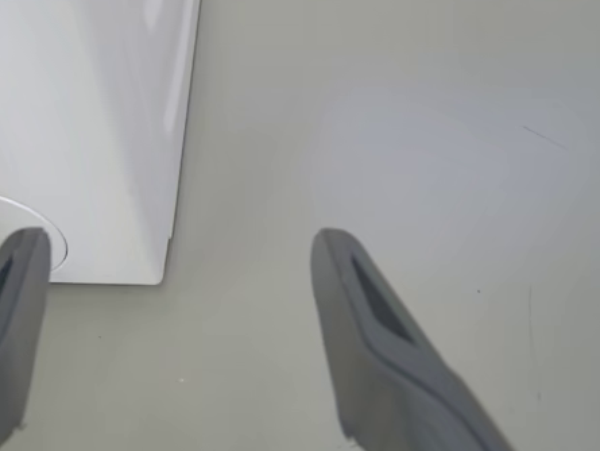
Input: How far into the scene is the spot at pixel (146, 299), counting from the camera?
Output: 44.3 centimeters
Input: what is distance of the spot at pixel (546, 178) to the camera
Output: 51.3 centimeters
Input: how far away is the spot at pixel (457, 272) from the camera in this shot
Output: 46.8 centimeters
